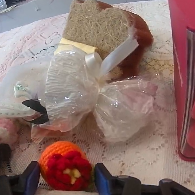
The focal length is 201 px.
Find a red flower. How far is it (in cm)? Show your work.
Location: (64, 166)
Endpoints: (39, 166), (91, 166)
Size in the image = 91 − 39 = 52 px
Real size ≈ 3.3 cm
Depth = focal length × real size / size in the image = 201 × 3.3 / 52 = 12.8 cm
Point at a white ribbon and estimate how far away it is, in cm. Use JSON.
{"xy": [120, 57], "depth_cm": 13.9}
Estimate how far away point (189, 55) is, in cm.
9.0
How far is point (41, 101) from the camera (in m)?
0.168
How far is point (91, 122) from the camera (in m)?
0.212
